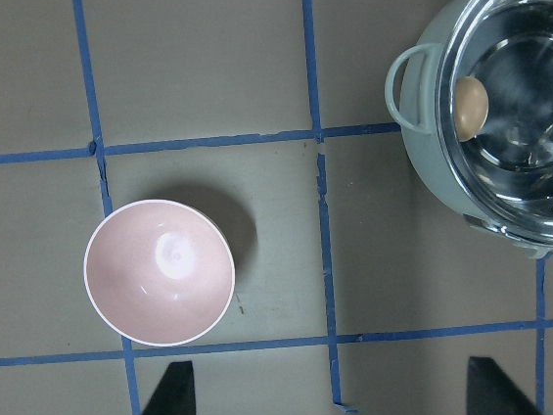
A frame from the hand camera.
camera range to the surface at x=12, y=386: 55.2 cm
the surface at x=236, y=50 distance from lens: 48.0 cm
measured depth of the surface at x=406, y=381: 52.9 cm
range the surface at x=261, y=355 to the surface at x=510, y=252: 30.7 cm
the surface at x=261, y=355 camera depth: 53.2 cm
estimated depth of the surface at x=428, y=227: 49.9 cm
